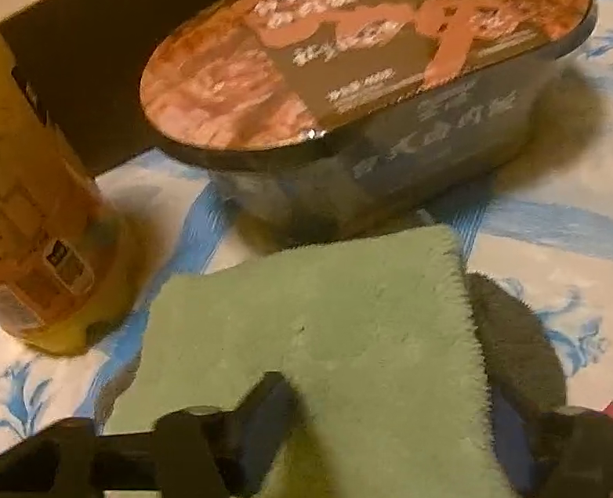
Is it the spot at [199, 112] or the spot at [469, 160] that's closer to the camera? Return JSON.

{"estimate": "spot at [199, 112]"}

Pick the farther one: the spot at [590, 402] or the spot at [556, 236]. Return JSON.

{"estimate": "spot at [556, 236]"}

I want the one farther from the camera, the spot at [86, 350] or the spot at [31, 236]. Return JSON.

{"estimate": "spot at [86, 350]"}

What's the z-distance of the spot at [146, 78] from the camera in inches? Return JSON.

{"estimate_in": 9.5}

In three-dimensional space, how far apart are the spot at [146, 78] and the spot at [86, 350] in inches? Return JSON.

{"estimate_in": 5.2}

